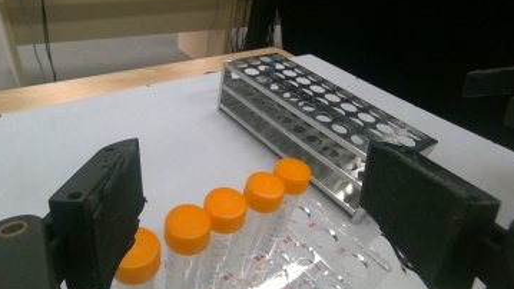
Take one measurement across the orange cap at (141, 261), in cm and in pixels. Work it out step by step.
Real size ~ 2.0 cm
Edges: (130, 283), (155, 235)
Size in pixels = sqrt((155 - 130)**2 + (283 - 235)**2) = 54 px
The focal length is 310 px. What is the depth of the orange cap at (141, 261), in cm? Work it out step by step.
Depth = focal length * real size / size in pixels = 310 * 2.0 / 54 = 11.5 cm
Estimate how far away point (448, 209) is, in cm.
6.8
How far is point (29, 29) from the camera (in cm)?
134.4
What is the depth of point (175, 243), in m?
0.132
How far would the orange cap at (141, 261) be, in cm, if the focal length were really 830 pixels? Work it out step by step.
Depth = focal length * real size / size in pixels = 830 * 2.0 / 54 = 30.7 cm
